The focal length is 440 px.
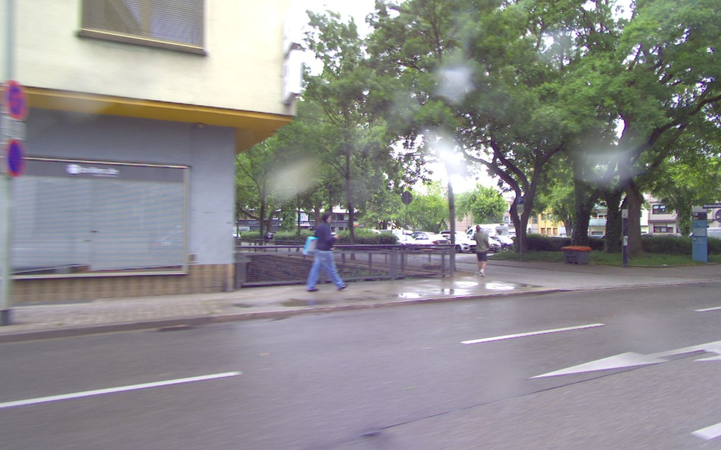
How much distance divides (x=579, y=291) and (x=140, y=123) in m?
10.8

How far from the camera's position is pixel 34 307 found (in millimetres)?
8251

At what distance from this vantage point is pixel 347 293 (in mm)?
9829

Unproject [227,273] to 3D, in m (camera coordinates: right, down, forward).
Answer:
(-3.03, 1.07, 10.29)

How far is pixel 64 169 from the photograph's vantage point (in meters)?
9.09

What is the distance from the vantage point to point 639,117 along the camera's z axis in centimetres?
1524

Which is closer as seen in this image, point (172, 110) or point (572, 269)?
point (172, 110)

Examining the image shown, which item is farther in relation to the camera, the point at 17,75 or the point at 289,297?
the point at 289,297

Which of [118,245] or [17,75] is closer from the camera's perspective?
[17,75]

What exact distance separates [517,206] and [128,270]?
67.0ft

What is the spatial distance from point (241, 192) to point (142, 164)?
104ft

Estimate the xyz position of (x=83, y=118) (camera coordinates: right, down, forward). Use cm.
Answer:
(-563, -209, 929)

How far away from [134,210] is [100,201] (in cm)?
63

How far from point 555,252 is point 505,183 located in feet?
22.0

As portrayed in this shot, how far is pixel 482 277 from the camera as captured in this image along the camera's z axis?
1328 centimetres

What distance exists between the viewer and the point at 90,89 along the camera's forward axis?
8470 mm

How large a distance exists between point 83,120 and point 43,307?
141 inches

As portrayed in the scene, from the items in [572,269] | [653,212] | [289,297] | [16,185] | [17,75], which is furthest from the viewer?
[653,212]

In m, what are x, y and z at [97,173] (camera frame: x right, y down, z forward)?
(-5.37, -1.03, 9.32)

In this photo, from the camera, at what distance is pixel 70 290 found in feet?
30.2

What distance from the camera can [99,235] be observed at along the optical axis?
9376 mm

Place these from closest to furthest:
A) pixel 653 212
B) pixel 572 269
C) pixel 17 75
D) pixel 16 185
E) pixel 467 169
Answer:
pixel 17 75, pixel 16 185, pixel 572 269, pixel 467 169, pixel 653 212

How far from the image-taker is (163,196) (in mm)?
9808
